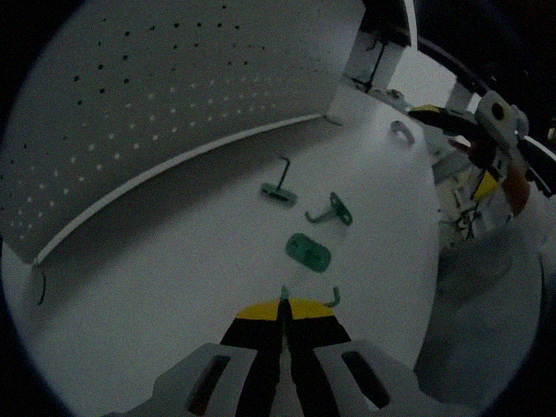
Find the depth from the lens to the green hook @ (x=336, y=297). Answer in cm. 15.0
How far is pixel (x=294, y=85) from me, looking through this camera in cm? 28.4
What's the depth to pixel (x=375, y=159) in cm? 35.2
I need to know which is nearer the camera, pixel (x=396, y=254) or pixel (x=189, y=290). pixel (x=189, y=290)
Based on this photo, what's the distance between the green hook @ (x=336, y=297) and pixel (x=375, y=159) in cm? 32.0
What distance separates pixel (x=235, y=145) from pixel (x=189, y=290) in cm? 21.7
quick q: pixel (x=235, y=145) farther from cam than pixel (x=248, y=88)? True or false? true
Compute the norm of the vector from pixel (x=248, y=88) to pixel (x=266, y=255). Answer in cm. 22.7
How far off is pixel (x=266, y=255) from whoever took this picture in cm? 16.4
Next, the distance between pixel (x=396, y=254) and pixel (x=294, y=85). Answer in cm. 32.5
